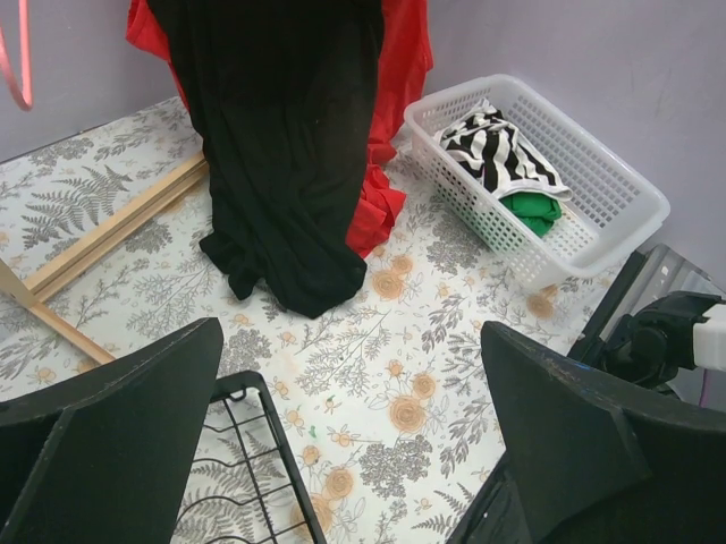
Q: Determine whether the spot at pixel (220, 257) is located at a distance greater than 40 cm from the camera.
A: yes
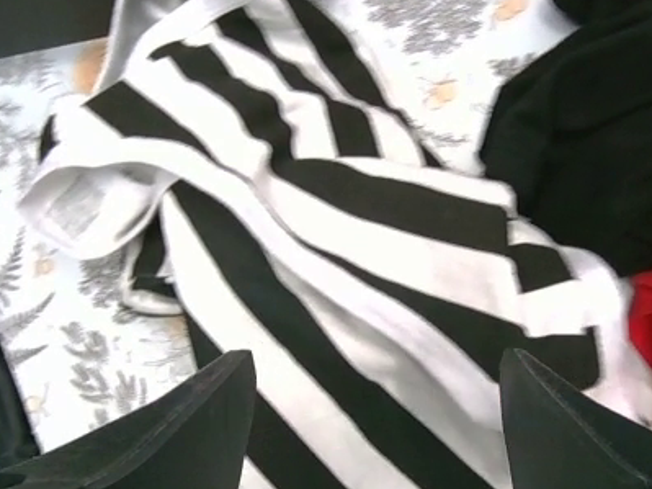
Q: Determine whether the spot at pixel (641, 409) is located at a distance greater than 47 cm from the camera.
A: no
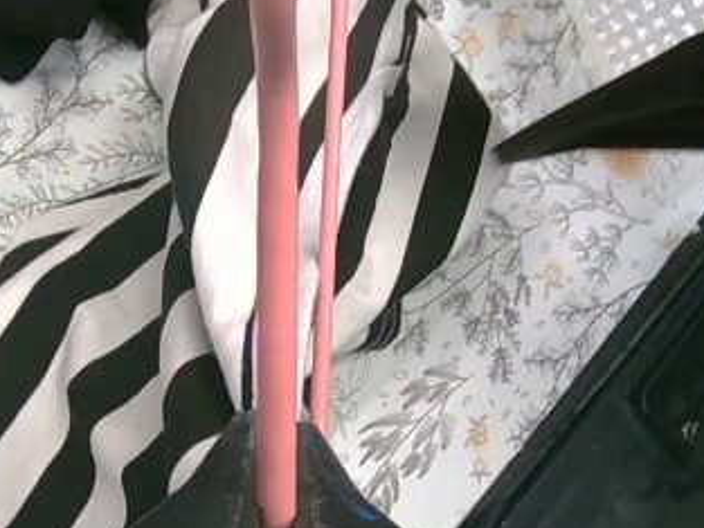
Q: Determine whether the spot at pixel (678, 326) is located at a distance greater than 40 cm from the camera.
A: yes
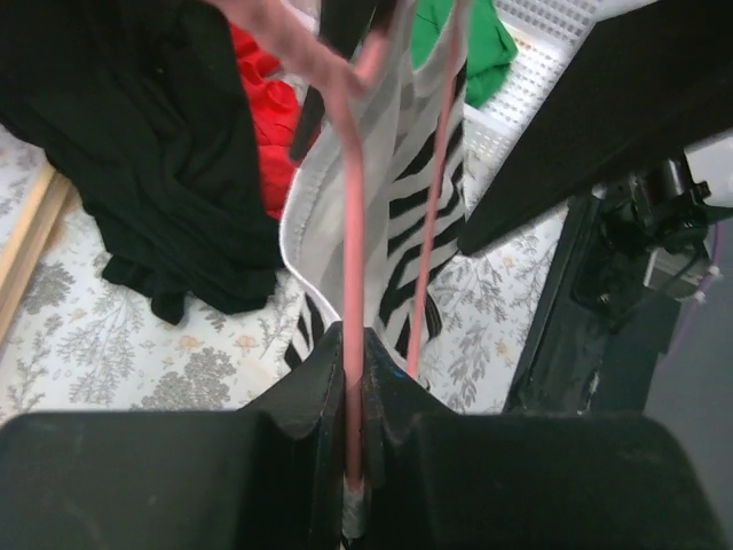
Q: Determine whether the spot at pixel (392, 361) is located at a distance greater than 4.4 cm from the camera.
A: yes
